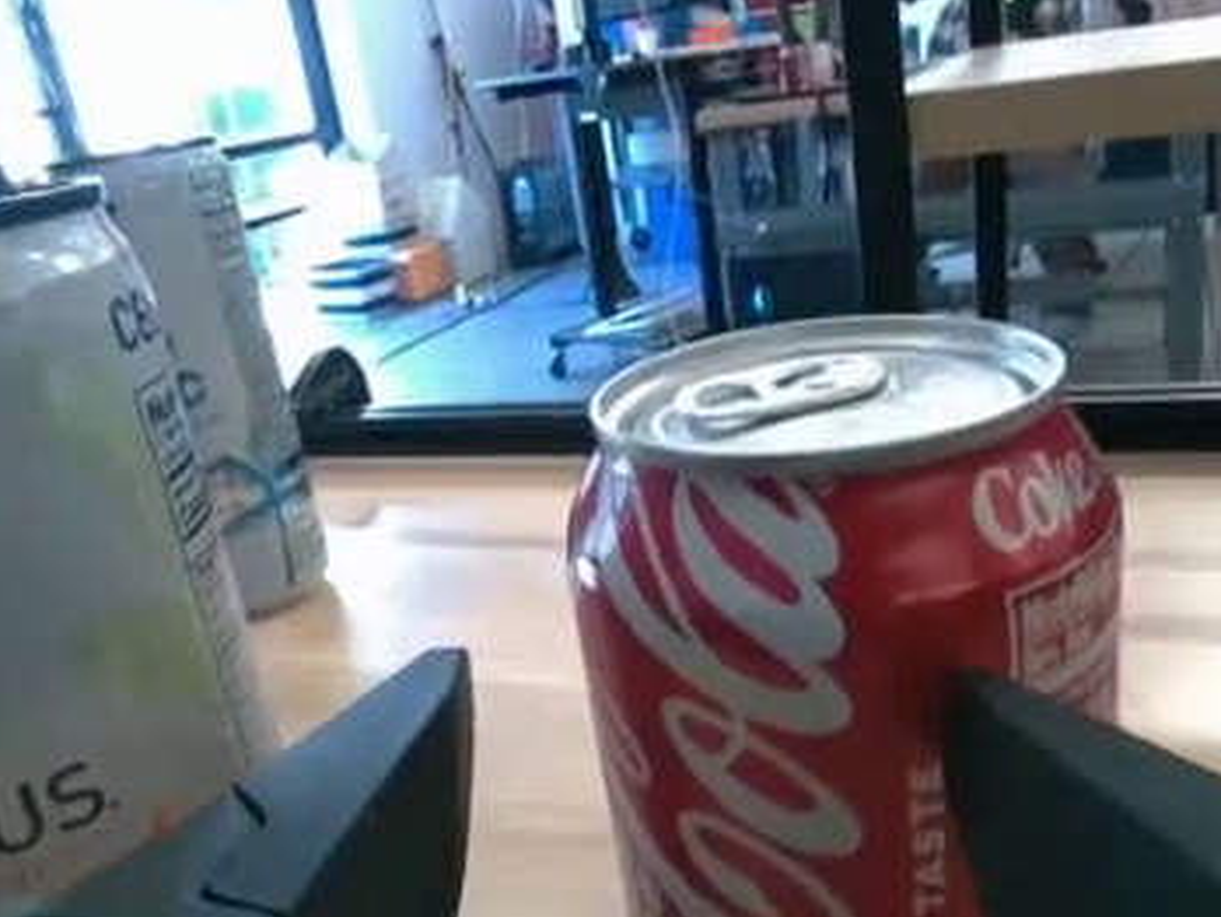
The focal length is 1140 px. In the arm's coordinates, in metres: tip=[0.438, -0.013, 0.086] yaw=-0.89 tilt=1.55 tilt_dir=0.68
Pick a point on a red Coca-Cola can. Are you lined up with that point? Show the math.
Red Coca-Cola can: pixel (837, 761)
Spot straight below the gripper: (739, 702)
Error right in the image ≈ 0.009 m
Error up in the image ≈ -0.007 m
Image right, in the arm's axes = (cos(yaw), sin(yaw)) = (cos(-0.89), sin(-0.89)) = (0.629, -0.777)
Image up, in the arm's axes = (-sin(yaw), cos(yaw)) = (0.777, 0.629)
Move = error right × image right + error up × image up = 0.009 × (0.629, -0.777) + (-0.007) × (0.777, 0.629) = (0.000, -0.011) m
Target = tip + move = (0.438, -0.013) + (0.000, -0.011) = (0.438, -0.024) m
Distance to move = √(0.000² + (-0.011)²) = 0.011 m
Lined up (within 0.02 m)? 0.011 < 0.02, so yes
